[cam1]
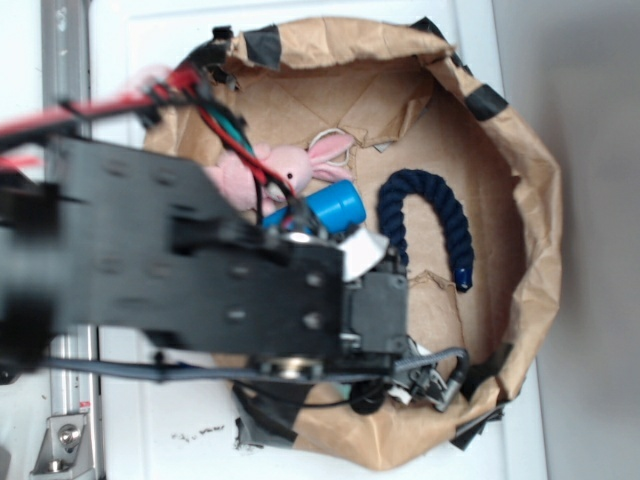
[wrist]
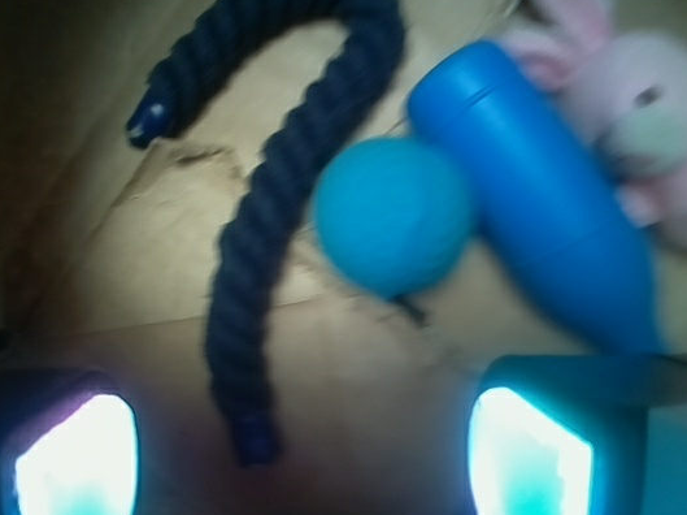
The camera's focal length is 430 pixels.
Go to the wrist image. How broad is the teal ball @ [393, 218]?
Approximately 3.9 cm
